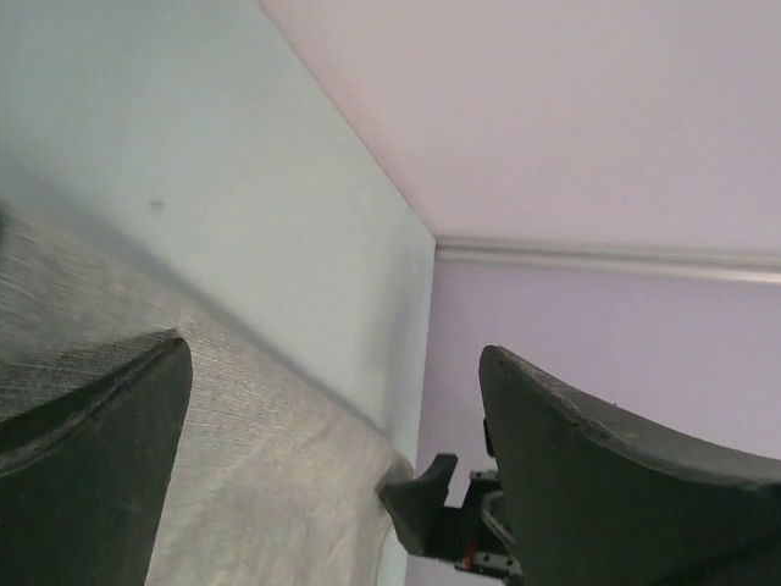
the cloth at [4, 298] horizontal offset from tool tip ... 6.4 cm to the left
